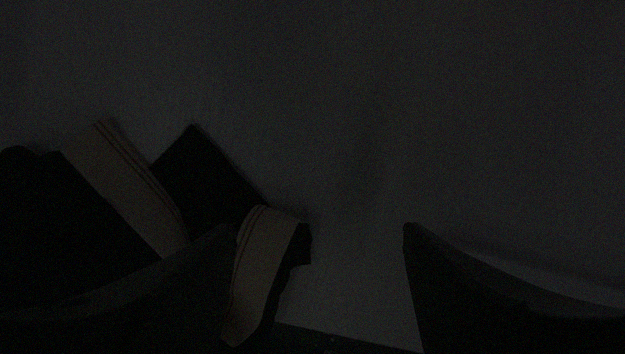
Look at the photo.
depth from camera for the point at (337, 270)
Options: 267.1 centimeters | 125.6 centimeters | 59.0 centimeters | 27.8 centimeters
27.8 centimeters
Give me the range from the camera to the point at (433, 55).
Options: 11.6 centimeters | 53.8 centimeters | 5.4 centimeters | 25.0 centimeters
25.0 centimeters
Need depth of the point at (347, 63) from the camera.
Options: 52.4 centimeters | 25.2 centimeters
25.2 centimeters
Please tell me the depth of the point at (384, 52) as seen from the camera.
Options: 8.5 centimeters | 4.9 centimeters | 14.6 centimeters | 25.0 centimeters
25.0 centimeters
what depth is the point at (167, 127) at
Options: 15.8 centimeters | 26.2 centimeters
26.2 centimeters
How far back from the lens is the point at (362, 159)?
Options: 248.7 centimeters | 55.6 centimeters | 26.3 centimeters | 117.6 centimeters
26.3 centimeters
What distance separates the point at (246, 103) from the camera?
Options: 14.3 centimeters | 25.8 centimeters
25.8 centimeters
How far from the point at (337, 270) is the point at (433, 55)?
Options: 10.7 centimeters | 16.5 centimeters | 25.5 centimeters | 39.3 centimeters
16.5 centimeters
